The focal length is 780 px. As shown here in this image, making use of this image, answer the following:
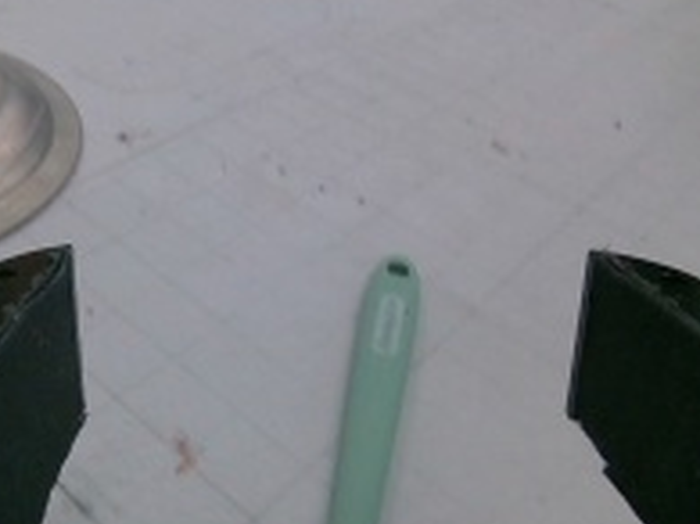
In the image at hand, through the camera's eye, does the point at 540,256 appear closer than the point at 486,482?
No

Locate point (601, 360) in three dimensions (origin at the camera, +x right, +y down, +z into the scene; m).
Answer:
(0.031, 0.012, 0.102)

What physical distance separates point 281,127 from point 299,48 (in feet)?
0.23

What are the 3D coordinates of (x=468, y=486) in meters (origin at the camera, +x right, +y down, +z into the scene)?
(0.028, 0.055, 0.194)

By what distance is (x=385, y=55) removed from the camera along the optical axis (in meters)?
0.36

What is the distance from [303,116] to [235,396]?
5.68 inches

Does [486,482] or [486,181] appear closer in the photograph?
[486,482]

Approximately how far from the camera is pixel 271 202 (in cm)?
26.4

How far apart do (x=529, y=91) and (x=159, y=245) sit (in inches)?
7.73

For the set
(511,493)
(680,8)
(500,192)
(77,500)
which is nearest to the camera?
(77,500)

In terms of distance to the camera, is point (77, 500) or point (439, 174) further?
point (439, 174)

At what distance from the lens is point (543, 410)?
218mm

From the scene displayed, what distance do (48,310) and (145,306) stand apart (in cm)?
13.1

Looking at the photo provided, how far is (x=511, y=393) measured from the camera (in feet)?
0.72

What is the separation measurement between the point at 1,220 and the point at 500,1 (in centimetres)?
30.4

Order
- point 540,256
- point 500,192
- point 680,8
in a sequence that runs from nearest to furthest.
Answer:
point 540,256 < point 500,192 < point 680,8

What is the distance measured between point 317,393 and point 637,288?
0.404ft

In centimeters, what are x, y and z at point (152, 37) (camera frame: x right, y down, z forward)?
(-8.8, -10.0, 33.9)

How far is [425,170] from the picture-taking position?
0.970 feet

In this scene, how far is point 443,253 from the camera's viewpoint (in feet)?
0.86

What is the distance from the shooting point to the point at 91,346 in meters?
0.20

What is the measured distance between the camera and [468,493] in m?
0.19

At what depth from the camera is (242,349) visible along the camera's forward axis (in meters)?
0.21
